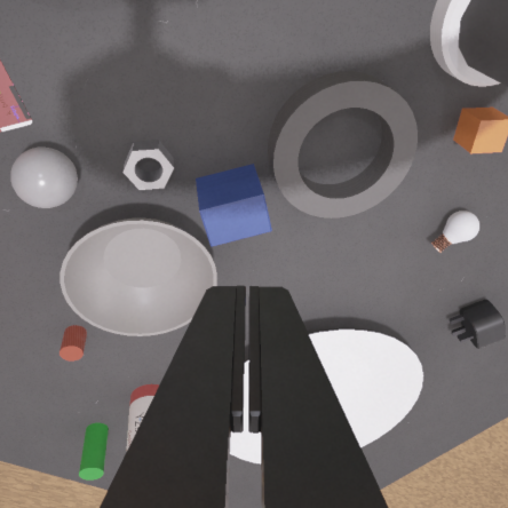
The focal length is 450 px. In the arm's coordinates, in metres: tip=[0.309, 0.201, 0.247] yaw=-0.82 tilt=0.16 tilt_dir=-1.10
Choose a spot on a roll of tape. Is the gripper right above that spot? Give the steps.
Roll of tape: at (323, 103)
Going straight down, the gripper lands at: (191, 29)
Offset right in the image ~ 0.089 m
Offset up in the image ~ -0.044 m
Image right, in the arm's axes = (cos(yaw), sin(yaw)) = (cos(-0.82), sin(-0.82)) = (0.682, -0.731)
Image up, in the arm's axes = (-sin(yaw), cos(yaw)) = (0.731, 0.682)
Move = offset right * image right + offset up * image up = 0.089 * (0.682, -0.731) + (-0.044) * (0.731, 0.682) = (0.029, -0.095) m
Goal = tip + move = (0.309, 0.201) + (0.029, -0.095) = (0.338, 0.106) m
Distance to move = sqrt(0.029**2 + (-0.095)**2) = 0.099 m
Lined up (within 0.02 m)? 0.099 >= 0.02, so no
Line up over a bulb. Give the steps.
Bulb: at (458, 230)
Going straight down, the gripper lands at: (191, 29)
Offset right in the image ~ 0.230 m
Offset up in the image ~ -0.167 m
Image right, in the arm's axes = (cos(yaw), sin(yaw)) = (cos(-0.82), sin(-0.82)) = (0.682, -0.731)
Image up, in the arm's axes = (-sin(yaw), cos(yaw)) = (0.731, 0.682)
Move = offset right * image right + offset up * image up = 0.230 * (0.682, -0.731) + (-0.167) * (0.731, 0.682) = (0.035, -0.282) m
Goal = tip + move = (0.309, 0.201) + (0.035, -0.282) = (0.344, -0.081) m
Distance to move = sqrt(0.035**2 + (-0.282)**2) = 0.284 m
Lined up to begin with (within 0.02 m)? 0.284 >= 0.02, so no
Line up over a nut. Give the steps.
Nut: at (149, 176)
Going straight down, the gripper lands at: (191, 29)
Offset right in the image ~ -0.038 m
Offset up in the image ~ -0.102 m
Image right, in the arm's axes = (cos(yaw), sin(yaw)) = (cos(-0.82), sin(-0.82)) = (0.682, -0.731)
Image up, in the arm's axes = (-sin(yaw), cos(yaw)) = (0.731, 0.682)
Move = offset right * image right + offset up * image up = -0.038 * (0.682, -0.731) + (-0.102) * (0.731, 0.682) = (-0.100, -0.042) m
Goal = tip + move = (0.309, 0.201) + (-0.100, -0.042) = (0.209, 0.159) m
Distance to move = sqrt((-0.100)**2 + (-0.042)**2) = 0.108 m
Lined up to begin with (within 0.02 m)? 0.108 >= 0.02, so no
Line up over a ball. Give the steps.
Ball: at (44, 177)
Going straight down, the gripper lands at: (191, 29)
Offset right in the image ~ -0.103 m
Offset up in the image ~ -0.083 m
Image right, in the arm's axes = (cos(yaw), sin(yaw)) = (cos(-0.82), sin(-0.82)) = (0.682, -0.731)
Image up, in the arm's axes = (-sin(yaw), cos(yaw)) = (0.731, 0.682)
Move = offset right * image right + offset up * image up = -0.103 * (0.682, -0.731) + (-0.083) * (0.731, 0.682) = (-0.131, 0.019) m
Goal = tip + move = (0.309, 0.201) + (-0.131, 0.019) = (0.178, 0.220) m
Distance to move = sqrt((-0.131)**2 + 0.019**2) = 0.132 m
Lined up to begin with (within 0.02 m)? 0.132 >= 0.02, so no
